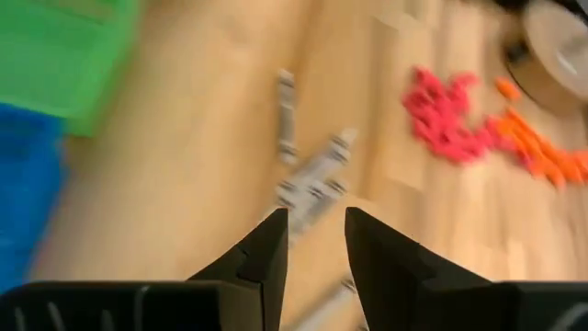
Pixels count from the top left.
[request] What depth would a depth sensor at the camera report for the bright green basket seen at (66, 37) (centimeters)? Number only.
[reply] 21.0
[request] The bright green basket seen at (66, 37): does the gripper go up or down in its camera picture to point straight at it?
[reply] up
[request] How should I move — left/right, up/down — so the gripper aims at the blue basket seen at (31, 130) (centimeters)?
[reply] left: 14.0, then up: 2.2
[request] Align with the bright green basket seen at (66, 37): left or right?
[reply] left
